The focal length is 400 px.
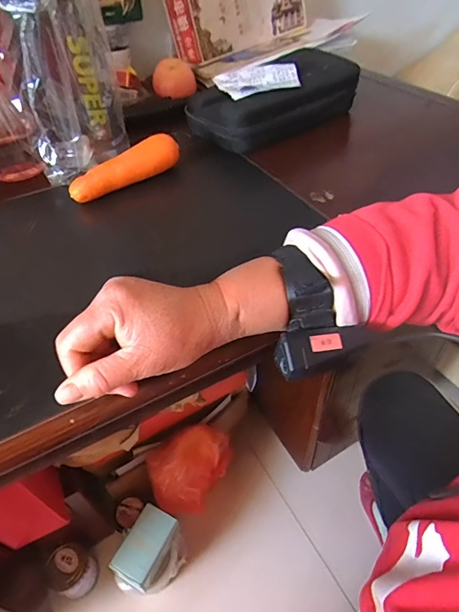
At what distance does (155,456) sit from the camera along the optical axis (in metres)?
0.813

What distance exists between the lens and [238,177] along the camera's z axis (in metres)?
0.645

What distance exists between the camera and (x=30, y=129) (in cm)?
50.2

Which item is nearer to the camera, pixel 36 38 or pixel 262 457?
pixel 36 38

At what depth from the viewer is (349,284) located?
30.1cm

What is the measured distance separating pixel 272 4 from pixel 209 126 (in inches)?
15.17

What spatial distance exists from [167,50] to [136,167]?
1.158 ft

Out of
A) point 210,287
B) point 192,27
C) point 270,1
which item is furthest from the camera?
point 270,1

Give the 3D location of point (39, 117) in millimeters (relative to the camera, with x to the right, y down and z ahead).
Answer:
(-228, -226, 484)

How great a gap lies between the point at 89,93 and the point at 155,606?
0.991m

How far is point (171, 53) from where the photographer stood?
0.717 m

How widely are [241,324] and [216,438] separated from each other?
652 millimetres

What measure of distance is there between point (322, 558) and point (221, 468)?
0.989 feet

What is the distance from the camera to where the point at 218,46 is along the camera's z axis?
73.7 centimetres

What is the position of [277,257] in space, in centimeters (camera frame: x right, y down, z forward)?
(3.9, -3.9, 32.0)

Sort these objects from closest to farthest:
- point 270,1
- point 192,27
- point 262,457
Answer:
1. point 192,27
2. point 270,1
3. point 262,457

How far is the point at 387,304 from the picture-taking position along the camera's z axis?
0.316 m

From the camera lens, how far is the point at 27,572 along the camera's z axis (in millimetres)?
783

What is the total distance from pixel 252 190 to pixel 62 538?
31.68 inches

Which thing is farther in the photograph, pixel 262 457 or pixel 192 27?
pixel 262 457

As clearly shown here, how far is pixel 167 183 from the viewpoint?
579 millimetres

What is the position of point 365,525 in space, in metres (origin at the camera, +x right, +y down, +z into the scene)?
(0.300, 0.486, 0.890)

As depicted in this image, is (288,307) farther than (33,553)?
No
